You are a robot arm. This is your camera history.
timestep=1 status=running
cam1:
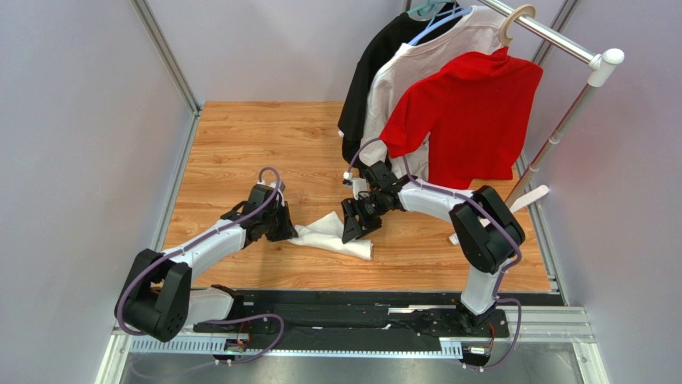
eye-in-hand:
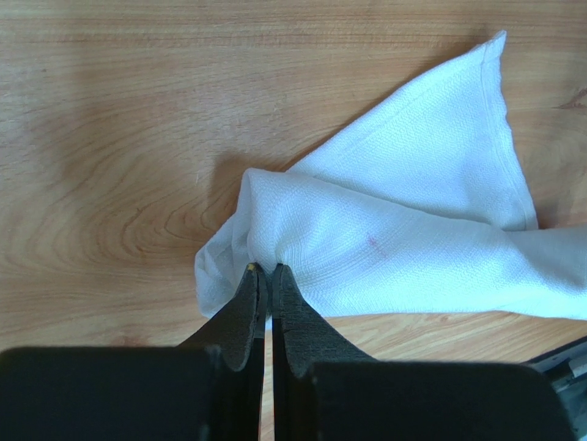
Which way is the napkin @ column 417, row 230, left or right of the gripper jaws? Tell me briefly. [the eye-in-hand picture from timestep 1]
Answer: Right, as far as I can tell.
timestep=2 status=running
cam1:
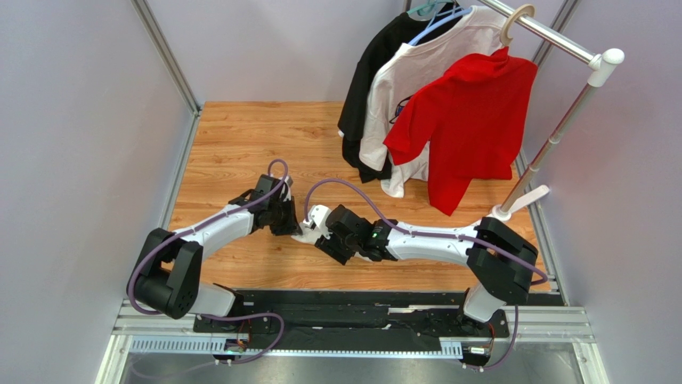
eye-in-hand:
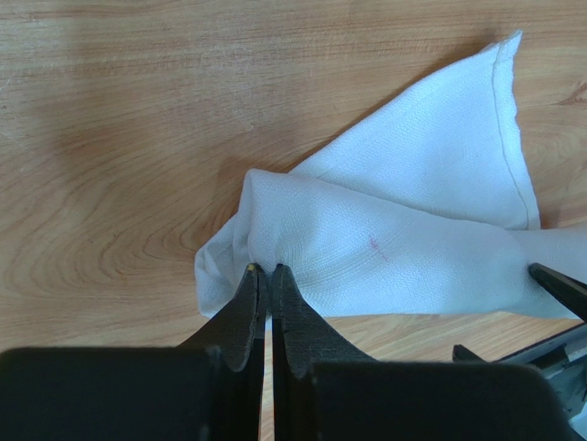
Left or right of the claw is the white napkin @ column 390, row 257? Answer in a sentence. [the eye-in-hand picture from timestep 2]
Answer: For the white napkin @ column 390, row 257, it's right.
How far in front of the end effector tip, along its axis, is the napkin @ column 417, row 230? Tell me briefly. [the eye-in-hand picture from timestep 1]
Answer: 1.0 inches more.
